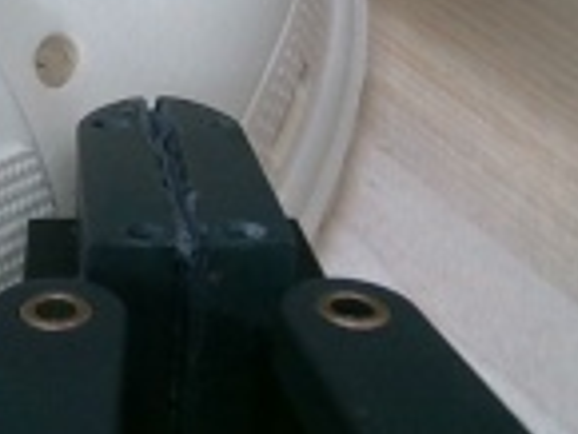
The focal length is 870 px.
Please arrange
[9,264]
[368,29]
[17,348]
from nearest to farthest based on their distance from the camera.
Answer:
[17,348] < [9,264] < [368,29]

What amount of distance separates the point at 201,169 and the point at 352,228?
0.09 m

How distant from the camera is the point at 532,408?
16.2cm

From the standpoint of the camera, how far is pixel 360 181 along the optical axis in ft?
0.58

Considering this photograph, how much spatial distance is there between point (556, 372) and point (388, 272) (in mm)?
31

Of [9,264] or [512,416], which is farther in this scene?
[9,264]

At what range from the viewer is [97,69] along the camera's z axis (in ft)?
0.34

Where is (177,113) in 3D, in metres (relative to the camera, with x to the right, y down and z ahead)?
(-0.013, -0.012, 0.099)

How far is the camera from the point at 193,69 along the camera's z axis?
0.11 meters

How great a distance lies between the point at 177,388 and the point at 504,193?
0.11m

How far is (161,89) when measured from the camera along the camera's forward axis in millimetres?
108

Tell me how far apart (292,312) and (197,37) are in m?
0.05

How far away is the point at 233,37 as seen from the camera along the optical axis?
116 mm

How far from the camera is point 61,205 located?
0.10 meters

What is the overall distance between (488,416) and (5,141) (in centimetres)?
5.2

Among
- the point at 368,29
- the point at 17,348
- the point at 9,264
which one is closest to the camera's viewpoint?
the point at 17,348

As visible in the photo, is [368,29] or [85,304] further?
[368,29]

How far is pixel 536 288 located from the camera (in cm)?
17.0

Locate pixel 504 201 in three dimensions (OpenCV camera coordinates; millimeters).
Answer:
(39, -4, 176)

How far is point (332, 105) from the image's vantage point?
163 millimetres

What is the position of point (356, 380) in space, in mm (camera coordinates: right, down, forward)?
(4, 12, 67)

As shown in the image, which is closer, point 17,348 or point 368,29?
point 17,348
